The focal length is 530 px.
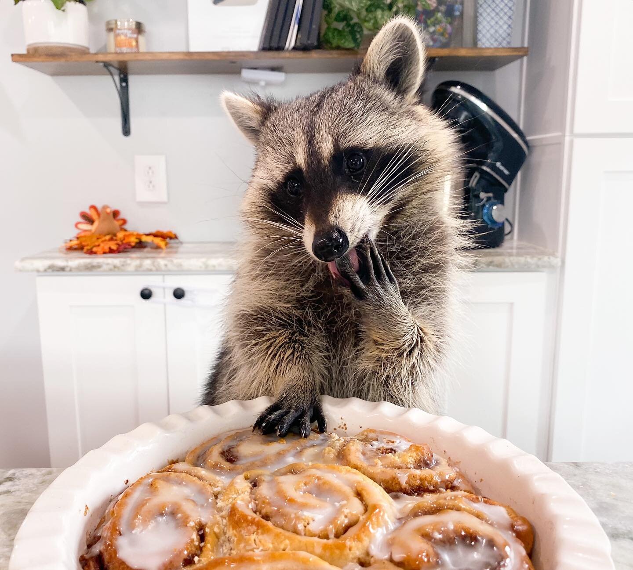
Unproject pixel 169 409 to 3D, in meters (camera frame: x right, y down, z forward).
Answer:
(-0.60, 0.50, 2.17)

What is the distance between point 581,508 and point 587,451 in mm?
1813

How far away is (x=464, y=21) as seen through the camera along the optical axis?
2221 mm

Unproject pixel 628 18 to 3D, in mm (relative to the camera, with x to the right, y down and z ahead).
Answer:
(1105, -943, 1892)

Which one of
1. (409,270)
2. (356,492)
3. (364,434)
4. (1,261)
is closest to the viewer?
(356,492)

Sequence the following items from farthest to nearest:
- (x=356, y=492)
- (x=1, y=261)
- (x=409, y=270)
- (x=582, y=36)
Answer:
(x=1, y=261), (x=582, y=36), (x=409, y=270), (x=356, y=492)

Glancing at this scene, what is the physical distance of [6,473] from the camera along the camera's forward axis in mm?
880

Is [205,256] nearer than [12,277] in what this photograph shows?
Yes

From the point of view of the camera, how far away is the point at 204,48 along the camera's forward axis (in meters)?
2.21

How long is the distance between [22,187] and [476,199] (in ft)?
6.81

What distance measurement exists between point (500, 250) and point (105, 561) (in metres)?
1.88

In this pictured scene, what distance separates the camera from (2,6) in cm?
238

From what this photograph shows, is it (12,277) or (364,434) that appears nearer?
(364,434)

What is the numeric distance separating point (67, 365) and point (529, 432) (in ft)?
6.13

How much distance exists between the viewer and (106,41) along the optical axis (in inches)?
94.0

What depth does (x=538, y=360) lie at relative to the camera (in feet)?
6.91

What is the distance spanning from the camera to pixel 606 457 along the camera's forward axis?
221cm

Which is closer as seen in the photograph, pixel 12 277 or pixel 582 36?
pixel 582 36

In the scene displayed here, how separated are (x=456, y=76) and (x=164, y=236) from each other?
1547 mm

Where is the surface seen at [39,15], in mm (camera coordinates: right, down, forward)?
(-1081, -1054, 2086)

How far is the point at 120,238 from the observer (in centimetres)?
227

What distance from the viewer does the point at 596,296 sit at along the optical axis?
2.04 m

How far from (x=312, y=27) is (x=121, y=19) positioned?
834 mm
